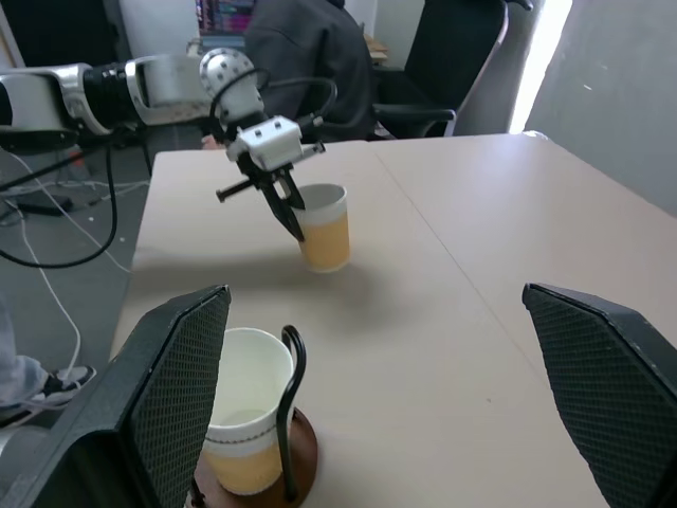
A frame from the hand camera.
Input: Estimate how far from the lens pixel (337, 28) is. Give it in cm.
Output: It's roughly 109.8 centimeters from the lens.
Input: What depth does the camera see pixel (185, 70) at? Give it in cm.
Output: 38.9 centimeters or so.
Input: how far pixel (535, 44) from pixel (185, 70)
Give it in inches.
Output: I'd say 40.3 inches.
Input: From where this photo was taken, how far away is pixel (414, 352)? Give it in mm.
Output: Maybe 408 millimeters.
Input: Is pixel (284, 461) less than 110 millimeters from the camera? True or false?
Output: false
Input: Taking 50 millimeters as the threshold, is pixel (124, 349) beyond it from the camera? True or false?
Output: true
